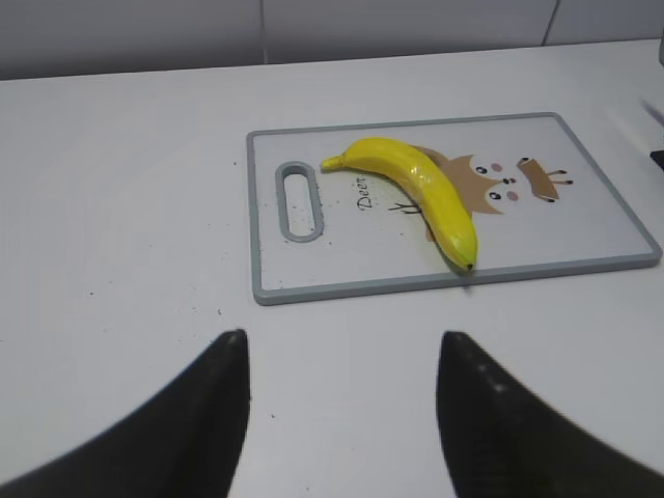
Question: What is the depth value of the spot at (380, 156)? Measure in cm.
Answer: 50.2

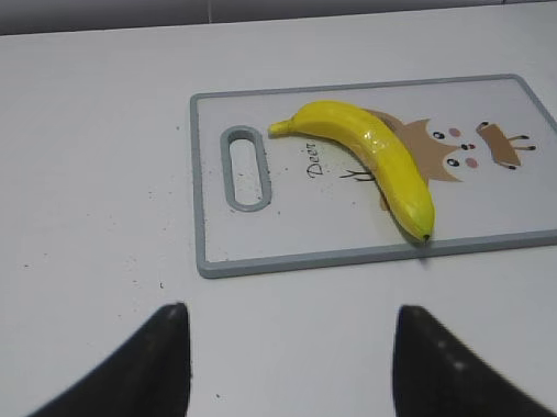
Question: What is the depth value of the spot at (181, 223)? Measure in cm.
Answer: 45.4

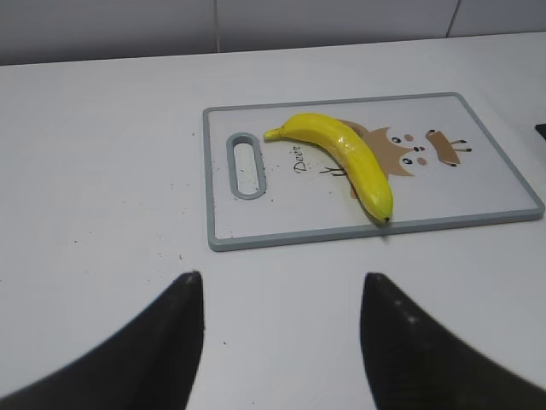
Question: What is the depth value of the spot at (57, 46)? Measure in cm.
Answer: 65.6

